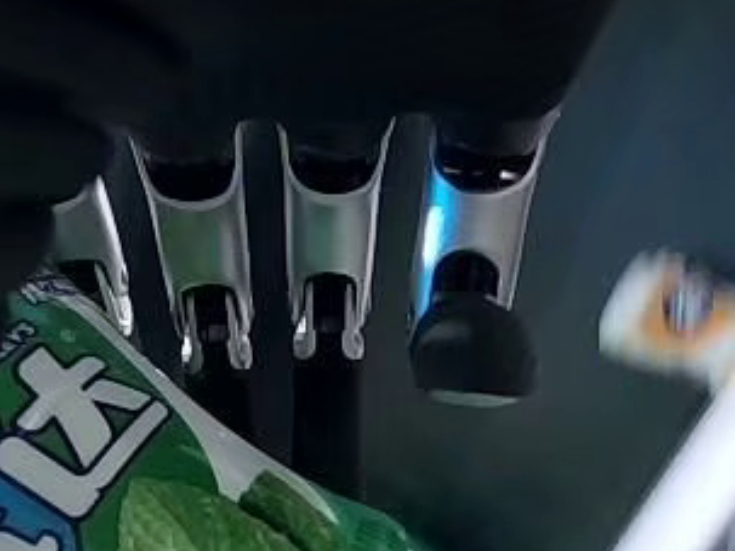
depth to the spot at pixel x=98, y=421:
10 cm
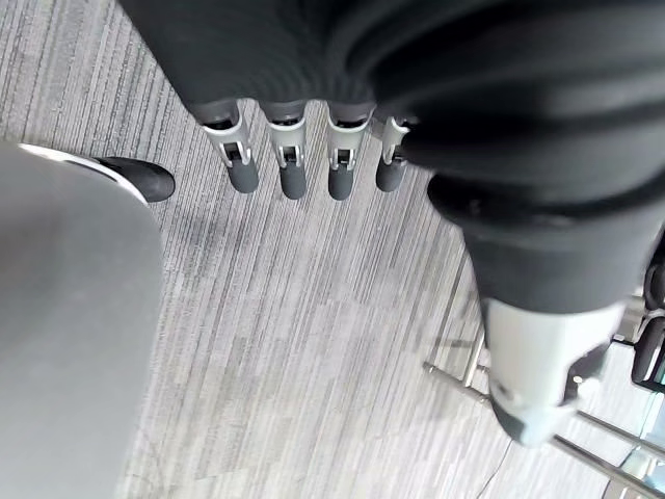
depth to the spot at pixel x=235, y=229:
60 cm
